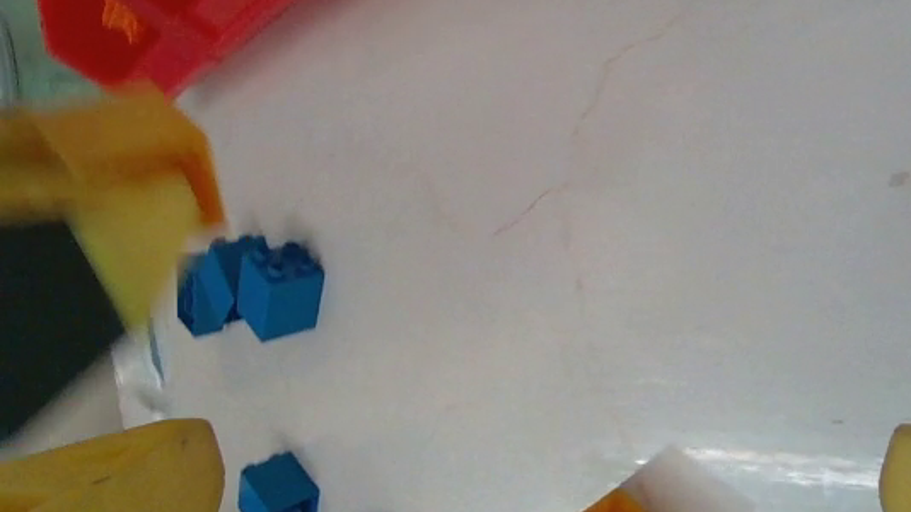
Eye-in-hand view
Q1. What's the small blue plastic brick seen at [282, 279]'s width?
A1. About 0.043m.

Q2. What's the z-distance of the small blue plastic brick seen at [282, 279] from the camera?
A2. About 0.344m.

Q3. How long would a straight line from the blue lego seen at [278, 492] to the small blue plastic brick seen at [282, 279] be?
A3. About 0.139m.

